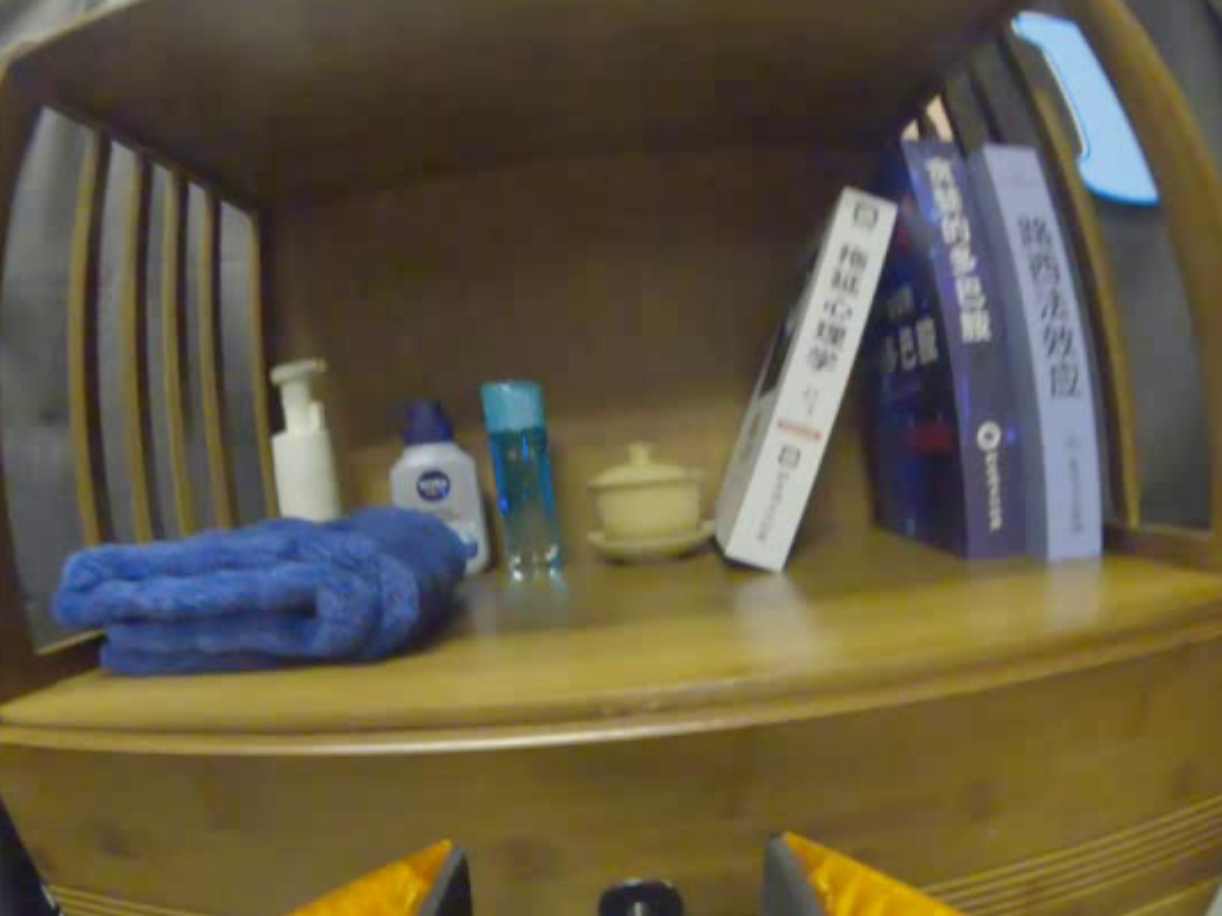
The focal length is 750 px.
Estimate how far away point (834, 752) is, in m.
0.214
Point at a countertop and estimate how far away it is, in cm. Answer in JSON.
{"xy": [741, 629], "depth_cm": 28.5}
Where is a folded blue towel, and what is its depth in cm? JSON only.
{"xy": [263, 590], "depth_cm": 27.5}
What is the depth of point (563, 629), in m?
0.318
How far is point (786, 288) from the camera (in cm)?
54.0
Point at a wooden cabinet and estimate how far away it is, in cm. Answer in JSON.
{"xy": [240, 834], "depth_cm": 22.0}
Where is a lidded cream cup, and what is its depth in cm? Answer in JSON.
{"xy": [649, 499], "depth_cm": 45.7}
